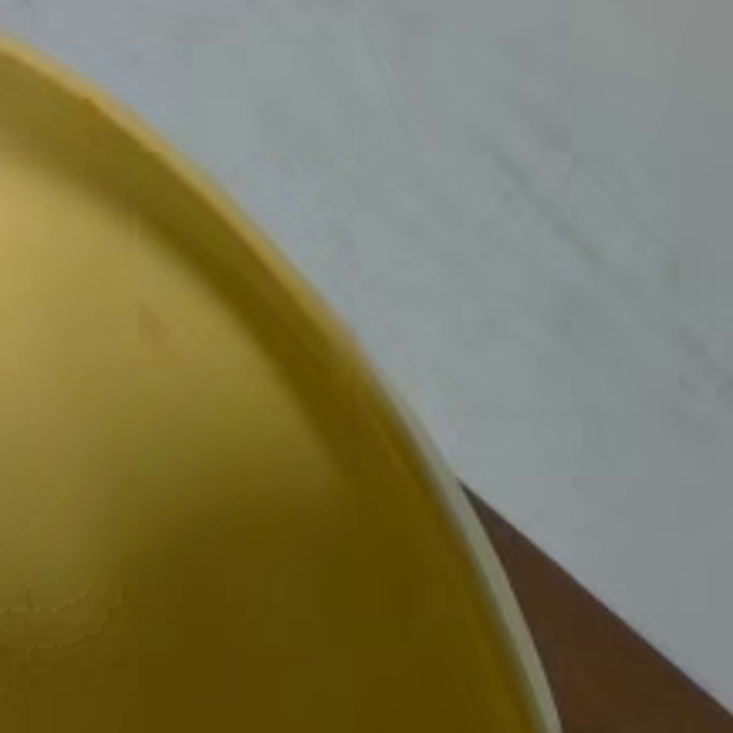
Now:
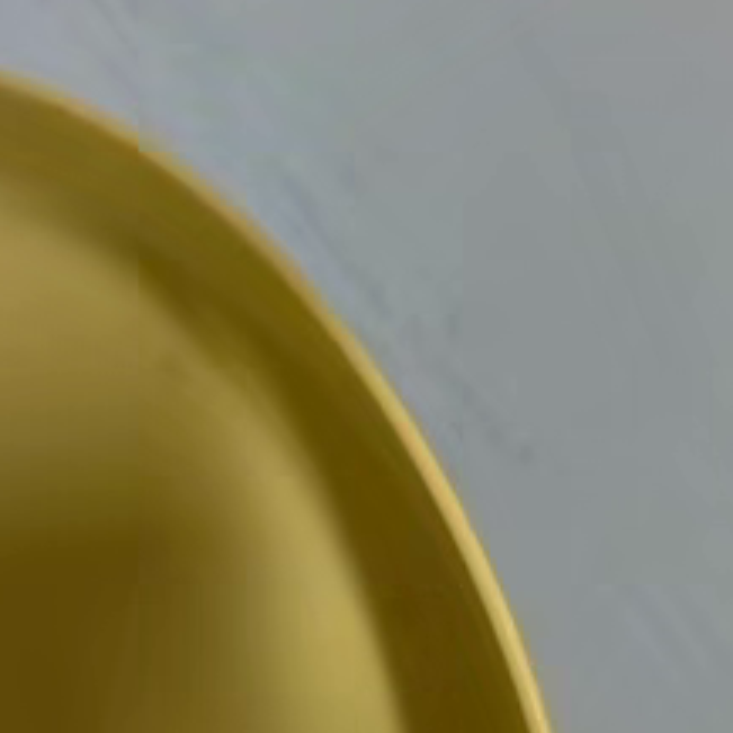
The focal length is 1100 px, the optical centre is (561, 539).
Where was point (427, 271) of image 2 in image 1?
[642, 224]
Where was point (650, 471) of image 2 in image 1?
out of view
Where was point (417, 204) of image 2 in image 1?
[627, 154]
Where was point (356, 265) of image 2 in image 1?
[570, 226]
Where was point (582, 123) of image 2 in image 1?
out of view
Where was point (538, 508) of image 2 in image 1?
out of view
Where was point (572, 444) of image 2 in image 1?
out of view
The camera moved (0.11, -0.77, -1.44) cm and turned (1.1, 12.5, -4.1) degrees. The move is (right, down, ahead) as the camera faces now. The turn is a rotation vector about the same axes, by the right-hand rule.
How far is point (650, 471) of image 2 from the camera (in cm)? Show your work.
Match in image 1: out of view, so can't triangulate
Estimated depth ≈ 48.6 cm
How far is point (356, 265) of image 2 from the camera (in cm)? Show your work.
Match in image 1: (570, 226)
Lens distortion: small
Corrected for the turn = (570, 226) rotated by (-1.1, -12.5, 4.1) degrees = (350, 235)
Shift in y = 235 − 265 = -30 px
Pixels from centre = 235 − 539 = -304 px
Depth = (focal length × move down − pixels from centre × move ahead) / shift = (1100 × (-0.77) − (-304) × (-1.44)) / (-30) = (-847 − 437.76) / (-30) = -1284.76 / (-30) = 42.8 cm
